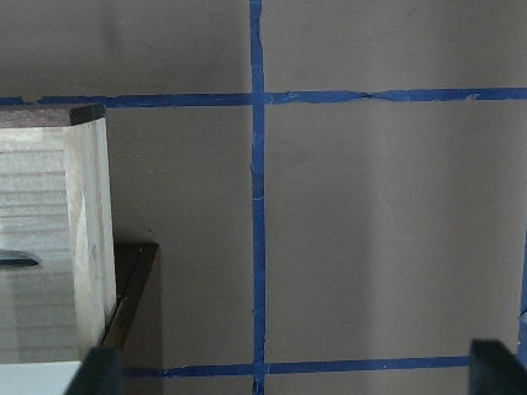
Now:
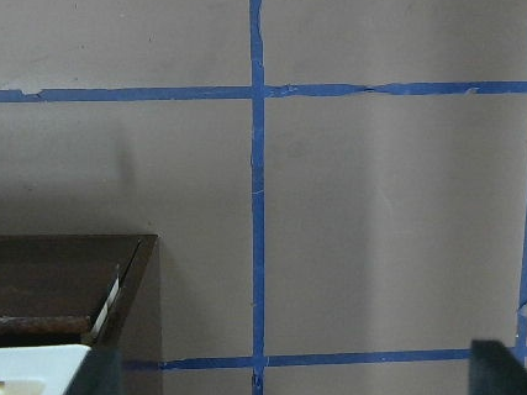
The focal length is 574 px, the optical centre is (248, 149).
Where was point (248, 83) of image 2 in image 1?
[249, 90]
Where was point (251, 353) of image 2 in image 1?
[251, 361]
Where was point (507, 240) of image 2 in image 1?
[508, 246]
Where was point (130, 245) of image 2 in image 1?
[130, 252]
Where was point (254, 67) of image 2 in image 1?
[255, 74]
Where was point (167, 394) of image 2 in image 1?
out of view
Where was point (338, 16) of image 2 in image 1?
[338, 23]
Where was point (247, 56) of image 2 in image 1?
[247, 63]
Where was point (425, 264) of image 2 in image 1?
[426, 271]
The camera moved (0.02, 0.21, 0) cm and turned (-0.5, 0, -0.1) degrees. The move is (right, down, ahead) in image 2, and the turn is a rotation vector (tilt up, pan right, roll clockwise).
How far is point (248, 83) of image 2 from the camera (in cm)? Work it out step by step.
In image 1: (249, 90)
Lens distortion: small
Corrected for the turn = (249, 90) rotated by (0.5, 0, 0.1) degrees = (249, 85)
Shift in y = 85 - 83 = 2 px, too small to triangulate
Depth by eye ~ 46.7 cm
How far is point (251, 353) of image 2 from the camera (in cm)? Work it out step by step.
In image 1: (251, 361)
Lens distortion: small
Corrected for the turn = (251, 361) rotated by (0.5, 0, 0.1) degrees = (251, 355)
Shift in y = 355 - 353 = 2 px, too small to triangulate
Depth by eye ~ 50.7 cm
